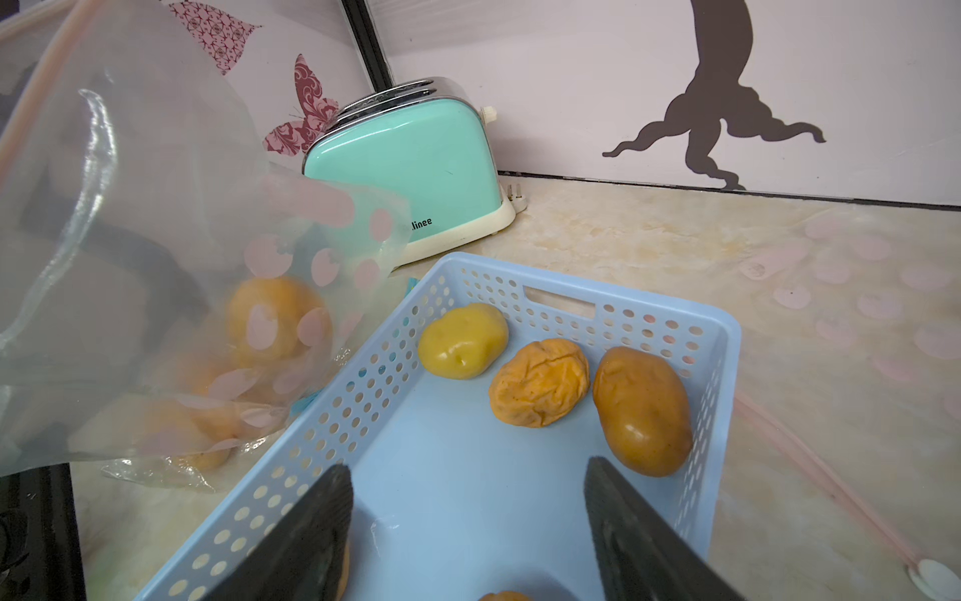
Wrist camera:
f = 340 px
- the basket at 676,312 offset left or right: Right by 146 mm
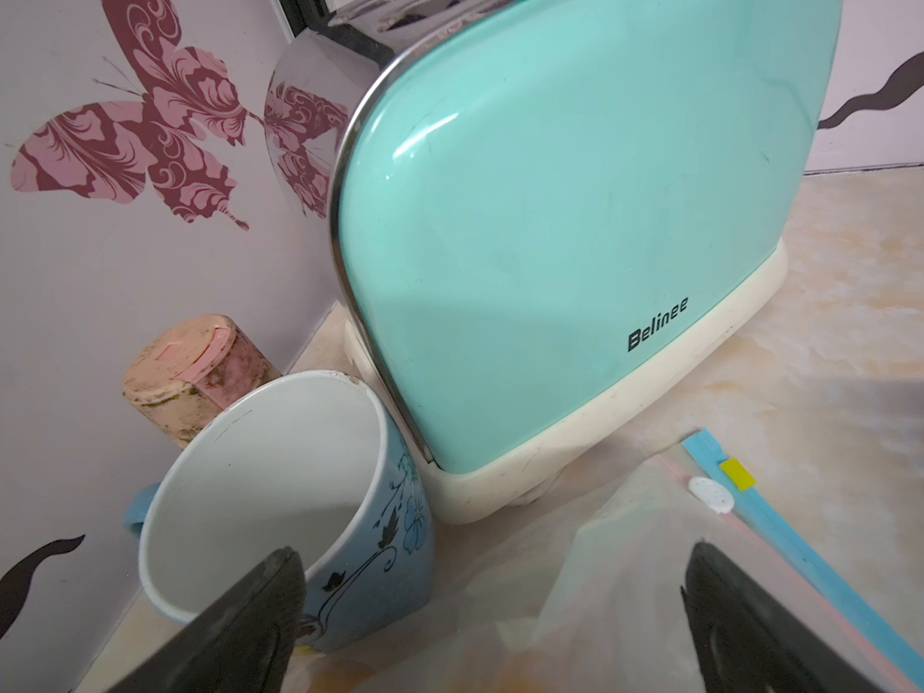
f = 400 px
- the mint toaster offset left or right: Right by 26 mm
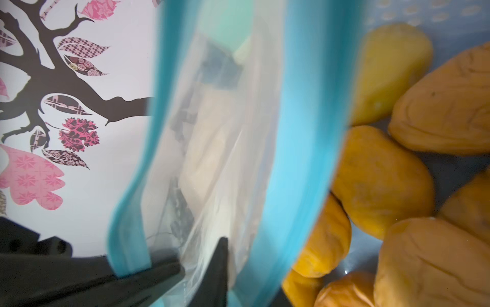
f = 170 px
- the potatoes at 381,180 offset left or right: Right by 100 mm
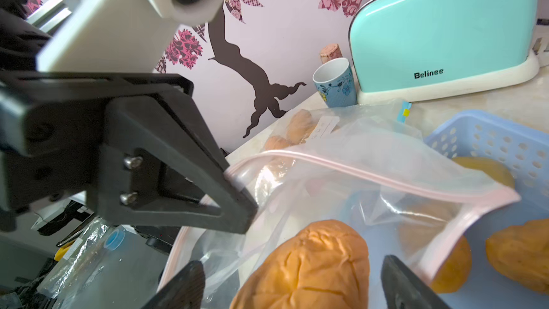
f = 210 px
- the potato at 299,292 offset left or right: Right by 2 mm
